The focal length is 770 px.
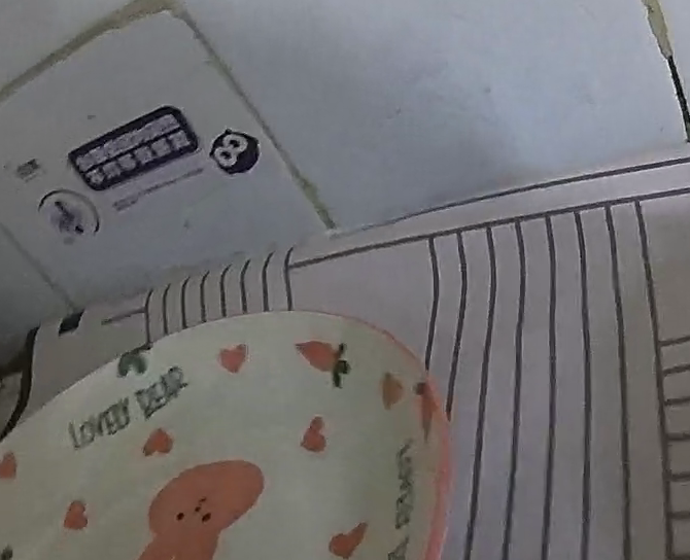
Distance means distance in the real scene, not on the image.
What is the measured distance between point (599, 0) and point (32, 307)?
0.31 meters

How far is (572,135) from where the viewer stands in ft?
0.90

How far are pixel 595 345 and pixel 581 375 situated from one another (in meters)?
0.01

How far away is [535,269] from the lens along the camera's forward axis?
243mm

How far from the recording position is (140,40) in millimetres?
279

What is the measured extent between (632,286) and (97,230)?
0.786 ft

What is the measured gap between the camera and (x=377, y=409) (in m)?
0.18

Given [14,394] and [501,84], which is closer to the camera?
[501,84]

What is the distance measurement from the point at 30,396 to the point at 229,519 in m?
0.19

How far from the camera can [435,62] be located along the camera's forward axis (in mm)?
267

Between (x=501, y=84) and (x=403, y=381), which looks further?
(x=501, y=84)

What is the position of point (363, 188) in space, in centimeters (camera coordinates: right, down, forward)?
(0.7, -3.7, 30.8)

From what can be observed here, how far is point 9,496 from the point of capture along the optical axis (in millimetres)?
226

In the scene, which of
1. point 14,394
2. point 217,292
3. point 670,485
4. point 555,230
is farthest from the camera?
point 14,394

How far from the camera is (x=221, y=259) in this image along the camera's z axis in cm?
34.5

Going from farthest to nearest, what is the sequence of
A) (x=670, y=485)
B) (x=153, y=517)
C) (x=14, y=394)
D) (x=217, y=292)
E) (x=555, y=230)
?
(x=14, y=394), (x=217, y=292), (x=555, y=230), (x=153, y=517), (x=670, y=485)

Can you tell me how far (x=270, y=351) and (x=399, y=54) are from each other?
4.75 inches

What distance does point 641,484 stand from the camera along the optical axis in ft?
0.56

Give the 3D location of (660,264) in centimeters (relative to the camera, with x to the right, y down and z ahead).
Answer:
(9.5, -0.8, 22.0)

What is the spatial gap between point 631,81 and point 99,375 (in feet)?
0.68

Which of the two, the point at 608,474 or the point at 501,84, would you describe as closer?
the point at 608,474

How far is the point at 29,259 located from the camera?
0.37 m

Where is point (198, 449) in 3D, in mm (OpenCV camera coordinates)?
(-43, 48, 216)
